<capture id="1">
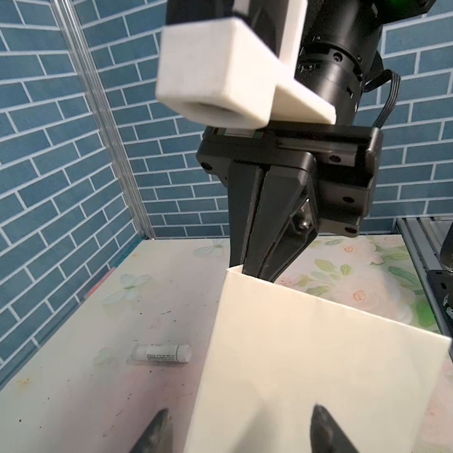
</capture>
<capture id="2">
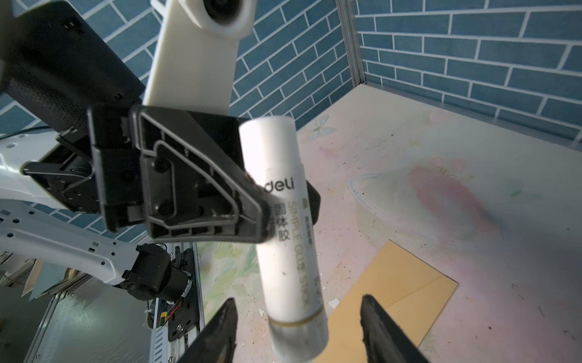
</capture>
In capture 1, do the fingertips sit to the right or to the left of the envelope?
left
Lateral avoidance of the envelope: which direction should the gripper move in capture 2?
left
